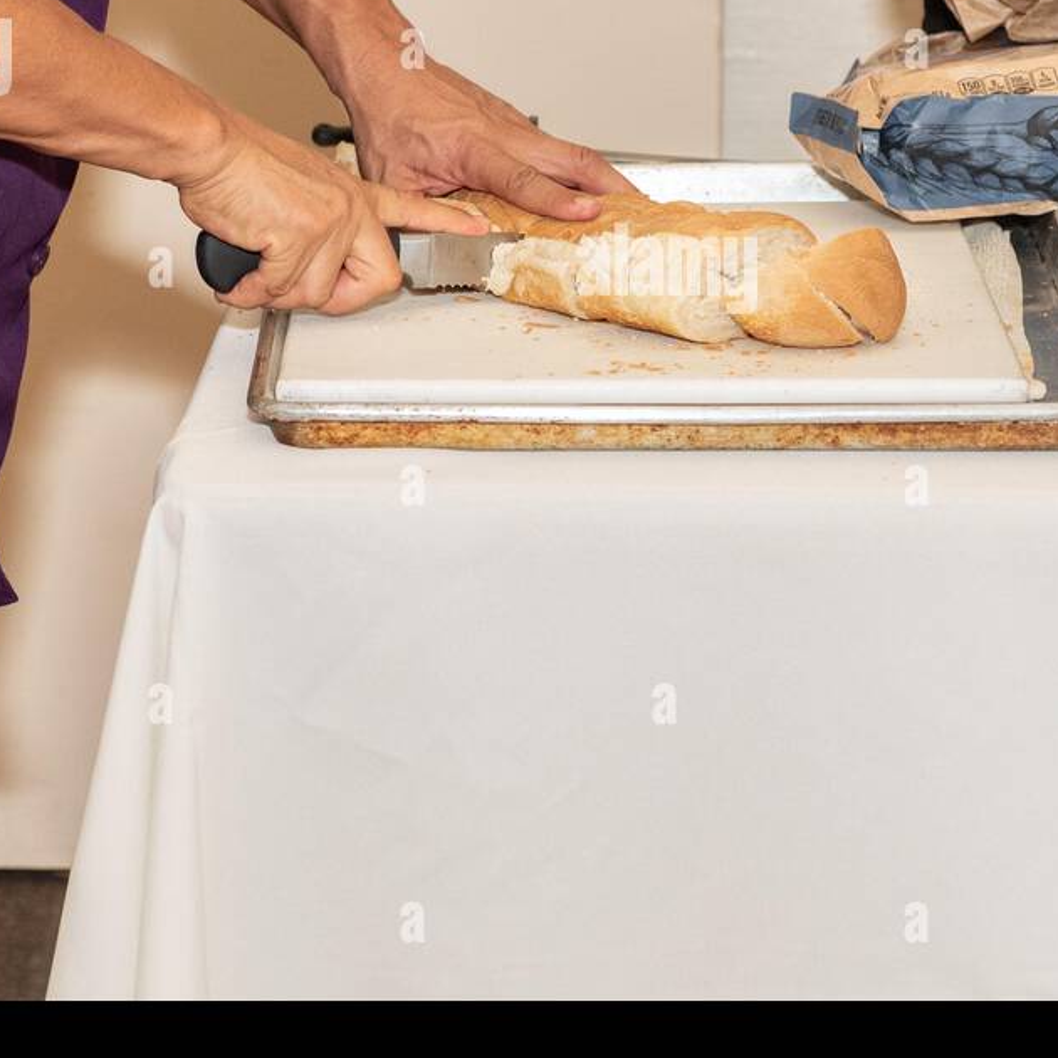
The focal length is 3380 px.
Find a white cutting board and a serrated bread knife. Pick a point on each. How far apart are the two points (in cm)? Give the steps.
White cutting board: pixel (664, 366), depth ≈ 171.4 cm
Serrated bread knife: pixel (407, 247), depth ≈ 181.2 cm
Offset across the image ≈ 15.1 cm
Depth offset = 181.2 - 171.4 = 9.8 cm
Straight-line distance = sqrt(offset across the image^2 + depth offset^2) = sqrt(15.1^2 + 9.8^2) = 18.0 cm
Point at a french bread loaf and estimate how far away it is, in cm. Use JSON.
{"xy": [697, 271], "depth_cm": 174.7}
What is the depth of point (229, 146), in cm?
172.0
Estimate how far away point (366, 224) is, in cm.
176.9
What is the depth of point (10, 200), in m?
1.81
